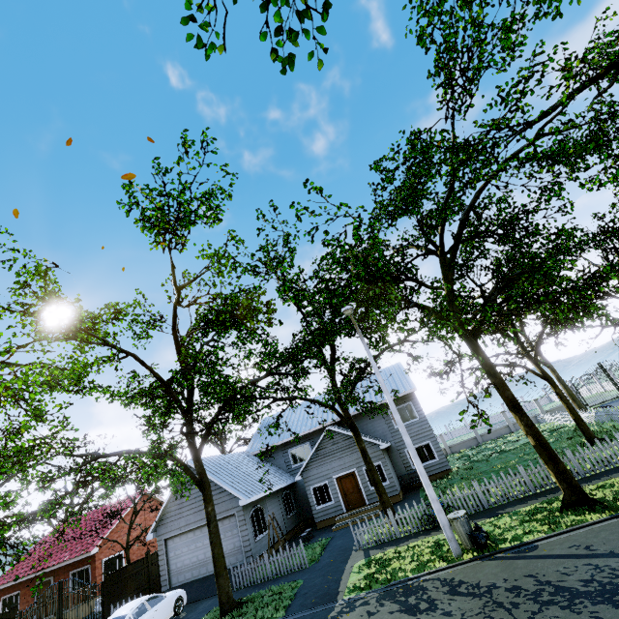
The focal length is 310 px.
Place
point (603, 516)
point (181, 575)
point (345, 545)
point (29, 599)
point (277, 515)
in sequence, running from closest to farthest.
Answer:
point (603, 516)
point (345, 545)
point (181, 575)
point (277, 515)
point (29, 599)

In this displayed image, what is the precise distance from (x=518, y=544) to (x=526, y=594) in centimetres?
279

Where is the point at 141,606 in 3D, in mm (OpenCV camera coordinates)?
(-7845, 13904, 14469)

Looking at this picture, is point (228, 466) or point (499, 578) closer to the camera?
point (499, 578)

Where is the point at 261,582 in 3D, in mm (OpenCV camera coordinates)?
(-2285, 13042, 14773)

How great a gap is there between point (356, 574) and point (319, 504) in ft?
33.8

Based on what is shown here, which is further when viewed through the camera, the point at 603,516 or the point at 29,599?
the point at 29,599

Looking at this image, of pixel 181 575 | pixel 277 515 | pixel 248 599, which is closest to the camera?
pixel 248 599

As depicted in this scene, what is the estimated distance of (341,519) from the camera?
1975 cm

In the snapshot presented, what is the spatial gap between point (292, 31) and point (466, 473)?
24927 millimetres

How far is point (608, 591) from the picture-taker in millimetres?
6262

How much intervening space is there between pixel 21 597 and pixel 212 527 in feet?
81.3

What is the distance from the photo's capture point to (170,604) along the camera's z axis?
14273mm

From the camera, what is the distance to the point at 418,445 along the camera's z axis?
23.3 m

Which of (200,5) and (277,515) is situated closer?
(200,5)

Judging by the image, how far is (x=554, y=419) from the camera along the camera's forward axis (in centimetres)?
2734

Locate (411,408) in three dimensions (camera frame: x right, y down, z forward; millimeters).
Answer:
(8031, 7803, 24359)

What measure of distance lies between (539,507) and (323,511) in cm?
1390

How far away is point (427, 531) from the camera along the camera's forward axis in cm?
1315

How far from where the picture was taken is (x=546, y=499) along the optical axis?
37.9 feet

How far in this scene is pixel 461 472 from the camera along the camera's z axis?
21.3 meters

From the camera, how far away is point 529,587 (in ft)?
24.0

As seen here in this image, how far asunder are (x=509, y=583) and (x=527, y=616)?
1506 mm
